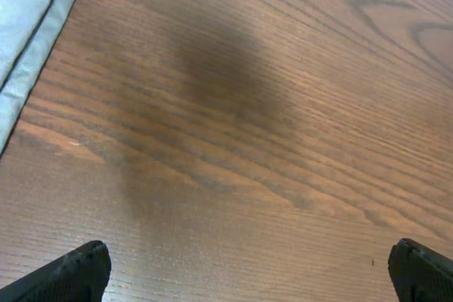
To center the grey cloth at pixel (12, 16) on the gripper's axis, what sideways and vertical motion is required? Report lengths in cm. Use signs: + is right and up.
[-17.2, 6.6]
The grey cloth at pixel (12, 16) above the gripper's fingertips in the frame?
yes
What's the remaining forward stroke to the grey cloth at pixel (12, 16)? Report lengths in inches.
6.4
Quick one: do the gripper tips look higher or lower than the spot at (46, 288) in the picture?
higher
